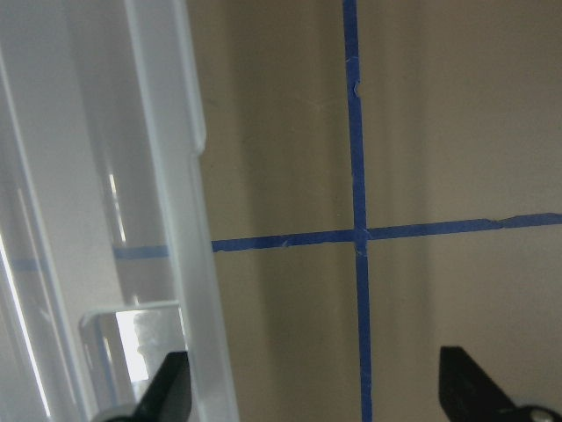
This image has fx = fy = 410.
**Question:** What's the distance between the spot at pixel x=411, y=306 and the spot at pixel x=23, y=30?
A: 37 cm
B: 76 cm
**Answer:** A: 37 cm

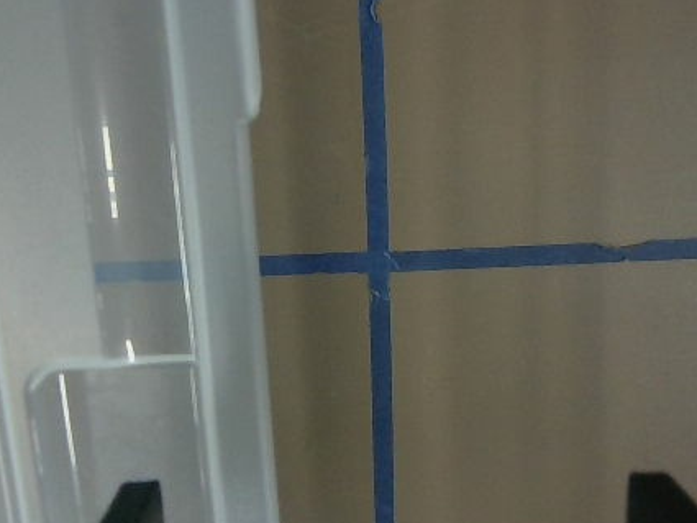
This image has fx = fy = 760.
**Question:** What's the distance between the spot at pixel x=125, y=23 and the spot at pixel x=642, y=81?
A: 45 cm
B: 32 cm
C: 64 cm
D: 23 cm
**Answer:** D: 23 cm

